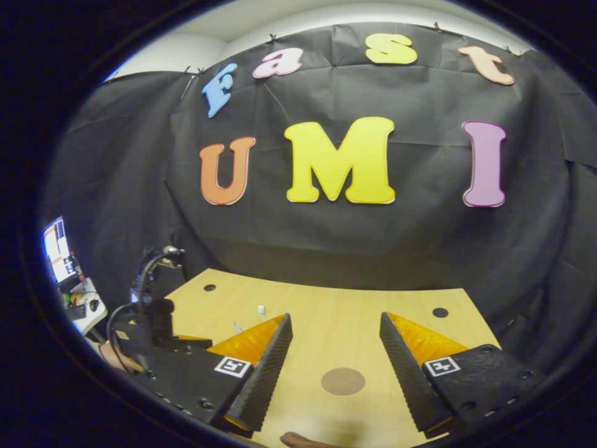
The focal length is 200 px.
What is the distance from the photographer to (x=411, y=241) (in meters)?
0.534

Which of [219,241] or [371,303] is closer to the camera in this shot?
[371,303]

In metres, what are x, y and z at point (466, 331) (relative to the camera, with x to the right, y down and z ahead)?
(0.431, 0.335, 0.313)

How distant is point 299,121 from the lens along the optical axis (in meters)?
0.632

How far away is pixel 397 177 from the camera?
521 mm

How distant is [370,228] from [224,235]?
23.72 inches

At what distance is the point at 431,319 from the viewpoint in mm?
412

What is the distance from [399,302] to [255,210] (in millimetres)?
633

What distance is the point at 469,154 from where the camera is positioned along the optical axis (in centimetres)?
38.9

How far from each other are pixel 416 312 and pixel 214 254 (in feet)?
2.857

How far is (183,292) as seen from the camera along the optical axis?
2.240 ft

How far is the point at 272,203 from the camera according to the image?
2.389 ft

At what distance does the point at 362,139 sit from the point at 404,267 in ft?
1.618

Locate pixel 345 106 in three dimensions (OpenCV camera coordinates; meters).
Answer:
(0.134, -0.454, 0.549)

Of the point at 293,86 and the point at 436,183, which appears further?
the point at 293,86

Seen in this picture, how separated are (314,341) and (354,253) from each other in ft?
1.112

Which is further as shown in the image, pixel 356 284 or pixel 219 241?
pixel 219 241

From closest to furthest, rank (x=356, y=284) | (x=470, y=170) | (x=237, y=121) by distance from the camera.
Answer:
(x=470, y=170), (x=356, y=284), (x=237, y=121)

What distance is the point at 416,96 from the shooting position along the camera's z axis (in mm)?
438

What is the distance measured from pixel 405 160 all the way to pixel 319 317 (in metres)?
0.585

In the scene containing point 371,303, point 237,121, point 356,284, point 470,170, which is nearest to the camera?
point 470,170

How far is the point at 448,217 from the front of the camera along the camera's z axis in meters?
0.463

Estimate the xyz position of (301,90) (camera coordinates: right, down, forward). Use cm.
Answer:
(-2.1, -57.6, 60.1)
